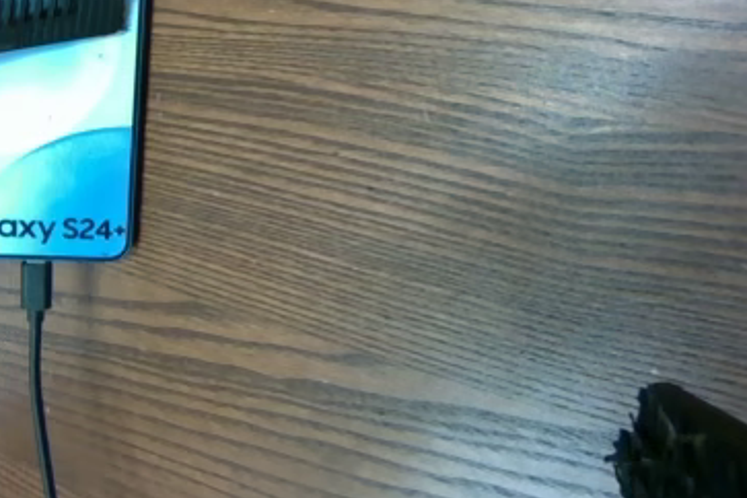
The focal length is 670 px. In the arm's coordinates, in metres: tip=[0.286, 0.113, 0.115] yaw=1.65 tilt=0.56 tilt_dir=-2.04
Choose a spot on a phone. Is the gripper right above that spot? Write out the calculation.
Phone: at (33, 108)
Spot straight below the gripper: (509, 229)
Offset right in the picture ≈ -0.177 m
Offset up in the picture ≈ 0.034 m
Picture right, in the arm's axes = (cos(yaw), sin(yaw)) = (cos(1.65), sin(1.65)) = (-0.079, 0.997)
Picture up, in the arm's axes = (-sin(yaw), cos(yaw)) = (-0.997, -0.079)
Move = offset right × picture right + offset up × picture up = -0.177 × (-0.079, 0.997) + 0.034 × (-0.997, -0.079) = (-0.020, -0.179) m
Target = tip + move = (0.286, 0.113) + (-0.020, -0.179) = (0.266, -0.066) m
Length of the move = √((-0.020)² + (-0.179)²) = 0.180 m
Lined up (within 0.02 m)? 0.180 ≥ 0.02, so no
